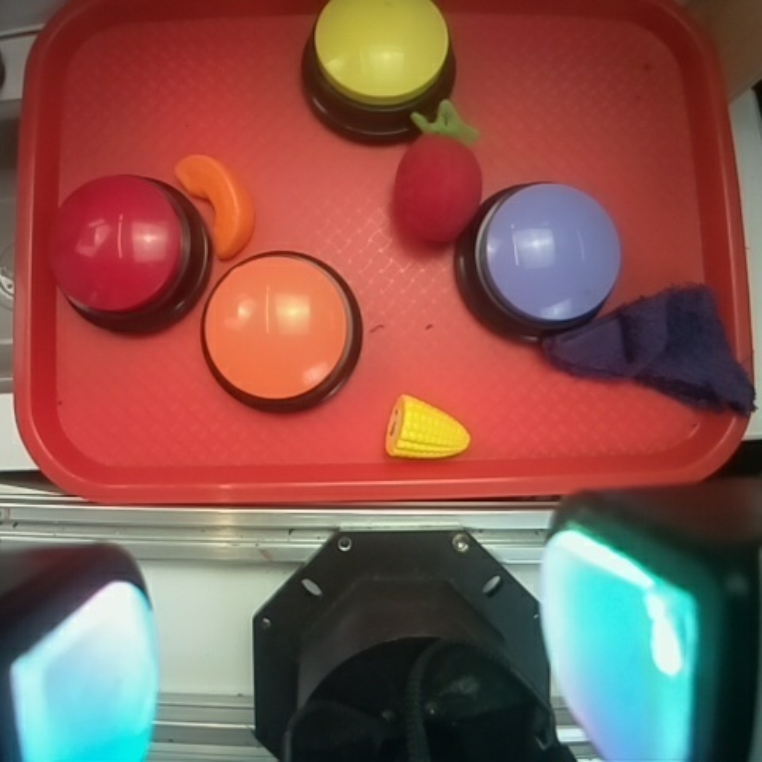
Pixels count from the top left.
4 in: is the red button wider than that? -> Nope
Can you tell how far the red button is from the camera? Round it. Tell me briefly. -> The depth is 10 in.
